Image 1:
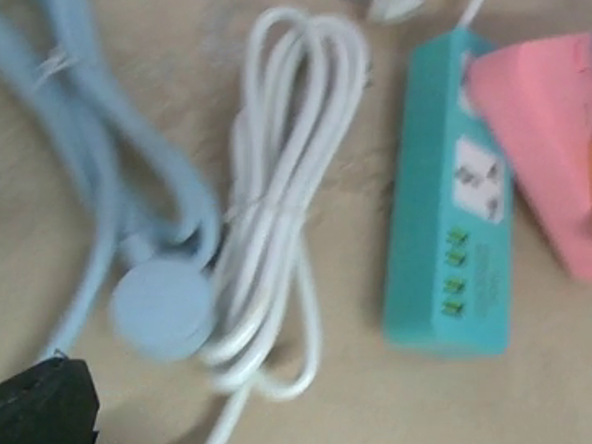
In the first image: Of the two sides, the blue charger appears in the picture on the right.
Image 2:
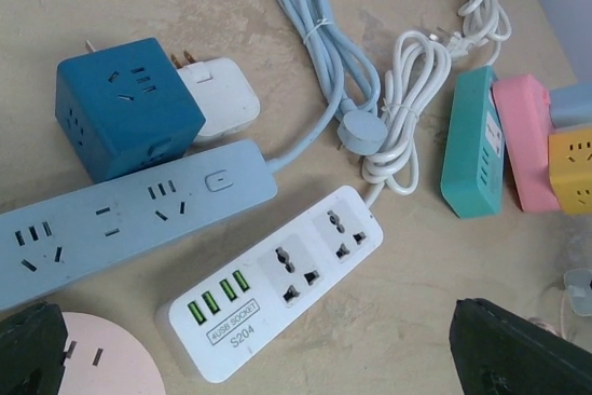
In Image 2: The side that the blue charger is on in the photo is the left.
